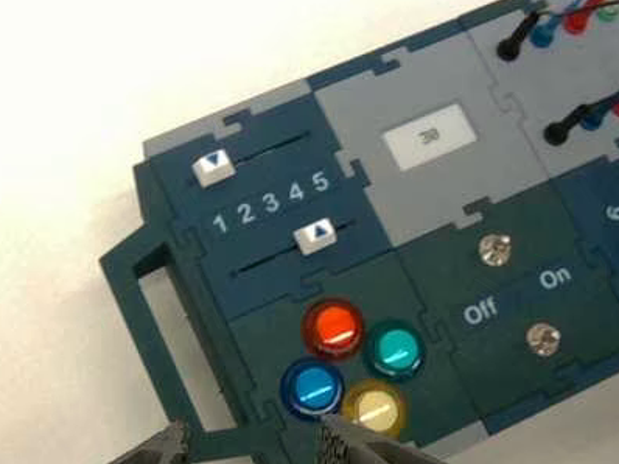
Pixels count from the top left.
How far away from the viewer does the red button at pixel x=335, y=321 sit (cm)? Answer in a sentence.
Seen from the camera, the red button at pixel x=335, y=321 lies at a depth of 34.0 cm.
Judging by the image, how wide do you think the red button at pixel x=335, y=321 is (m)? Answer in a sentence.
From the image, the width of the red button at pixel x=335, y=321 is estimated at 0.030 m.
